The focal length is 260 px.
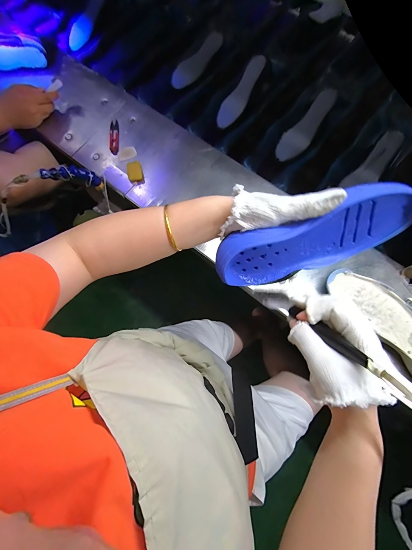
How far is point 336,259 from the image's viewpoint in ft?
1.095

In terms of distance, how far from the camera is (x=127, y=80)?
0.827 meters

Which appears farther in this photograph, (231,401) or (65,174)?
(65,174)

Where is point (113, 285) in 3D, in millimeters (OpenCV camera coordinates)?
(-465, 54, 1286)

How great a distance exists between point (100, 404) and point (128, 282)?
1.150 m

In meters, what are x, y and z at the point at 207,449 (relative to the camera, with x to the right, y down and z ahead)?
(0.001, 0.152, 0.223)

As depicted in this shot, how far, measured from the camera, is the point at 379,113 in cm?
70.5

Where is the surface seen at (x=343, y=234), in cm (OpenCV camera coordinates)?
(17.1, -5.0, 31.8)

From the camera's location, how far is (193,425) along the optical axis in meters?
0.222

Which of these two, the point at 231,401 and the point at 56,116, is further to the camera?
the point at 56,116

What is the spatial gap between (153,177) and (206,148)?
15.3 cm

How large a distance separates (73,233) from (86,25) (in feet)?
3.030

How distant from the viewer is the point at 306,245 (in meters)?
0.319

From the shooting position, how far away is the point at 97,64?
800 millimetres

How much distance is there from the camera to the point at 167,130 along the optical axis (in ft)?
2.195

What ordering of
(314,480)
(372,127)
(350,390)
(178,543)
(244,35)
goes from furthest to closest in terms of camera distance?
1. (244,35)
2. (372,127)
3. (314,480)
4. (350,390)
5. (178,543)

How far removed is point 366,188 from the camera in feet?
0.888

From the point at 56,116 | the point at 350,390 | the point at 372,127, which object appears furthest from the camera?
the point at 56,116

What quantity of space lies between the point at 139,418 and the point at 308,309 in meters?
0.191

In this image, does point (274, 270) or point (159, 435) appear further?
point (274, 270)

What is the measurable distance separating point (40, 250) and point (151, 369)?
0.625 feet

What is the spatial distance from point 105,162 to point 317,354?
0.659m

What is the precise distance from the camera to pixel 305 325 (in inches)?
10.64
